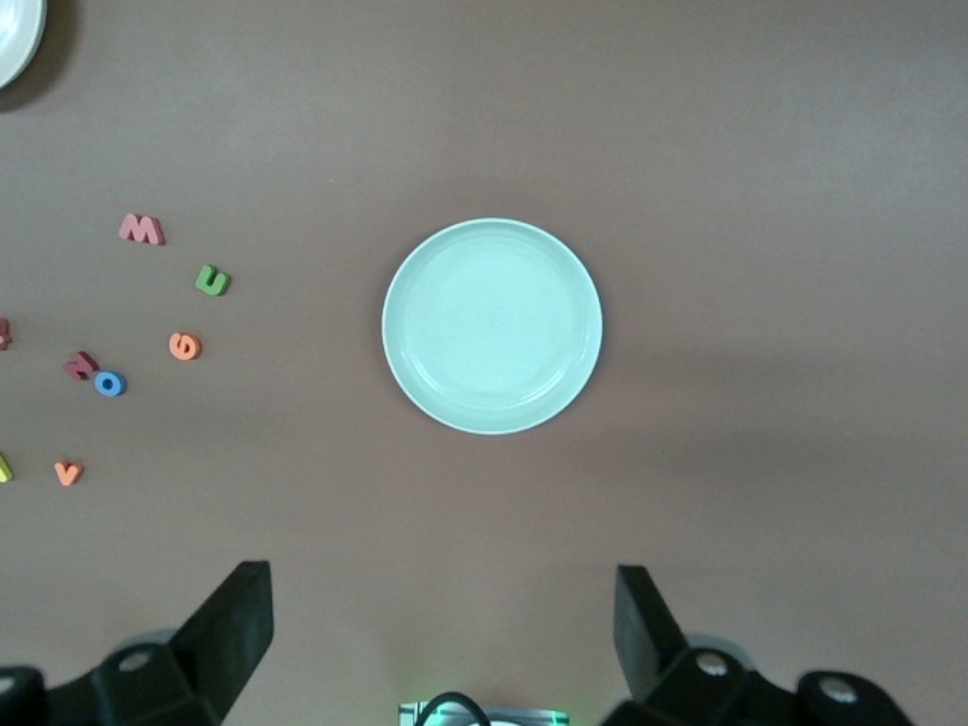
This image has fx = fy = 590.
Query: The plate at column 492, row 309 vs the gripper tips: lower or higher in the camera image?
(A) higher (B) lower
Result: (A)
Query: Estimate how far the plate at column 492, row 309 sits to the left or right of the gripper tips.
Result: Right 1.9 cm.
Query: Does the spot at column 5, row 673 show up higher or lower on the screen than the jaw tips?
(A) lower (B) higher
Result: (A)
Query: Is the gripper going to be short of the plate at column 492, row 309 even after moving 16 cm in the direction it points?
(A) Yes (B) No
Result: (A)
